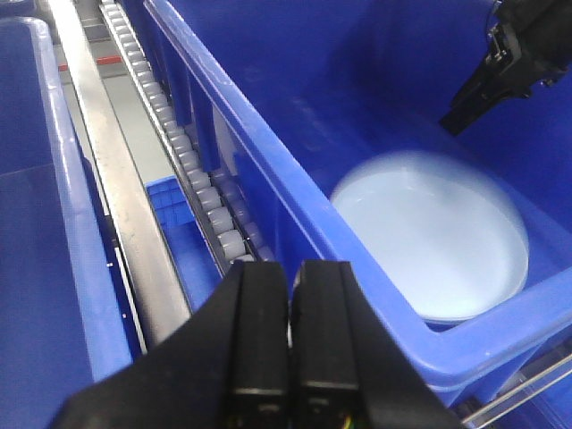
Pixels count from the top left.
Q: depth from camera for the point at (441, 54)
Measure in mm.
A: 556 millimeters.
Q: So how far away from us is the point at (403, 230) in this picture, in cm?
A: 44 centimeters.
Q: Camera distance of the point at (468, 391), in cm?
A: 29 centimeters.
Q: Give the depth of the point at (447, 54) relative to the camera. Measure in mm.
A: 547 millimeters.
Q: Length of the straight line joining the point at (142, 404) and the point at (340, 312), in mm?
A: 45 millimeters.
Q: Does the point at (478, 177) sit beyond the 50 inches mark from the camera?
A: No.
